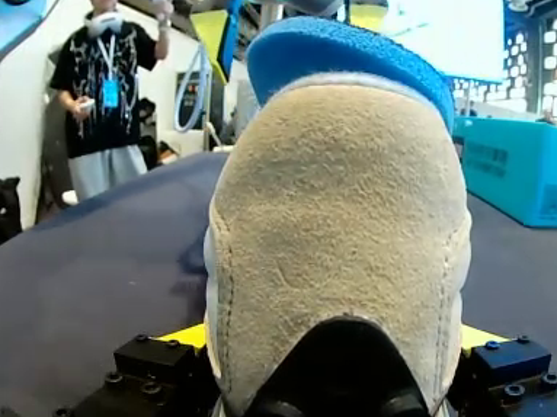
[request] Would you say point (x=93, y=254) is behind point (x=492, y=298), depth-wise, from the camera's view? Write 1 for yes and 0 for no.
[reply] 1
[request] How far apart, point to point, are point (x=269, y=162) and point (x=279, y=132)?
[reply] 0.8 centimetres
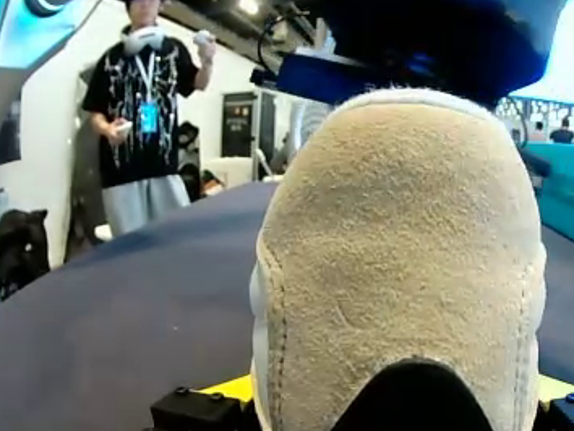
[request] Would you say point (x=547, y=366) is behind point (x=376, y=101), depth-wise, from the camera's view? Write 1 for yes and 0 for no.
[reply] 1
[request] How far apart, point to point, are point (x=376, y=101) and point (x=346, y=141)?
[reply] 1.2 centimetres
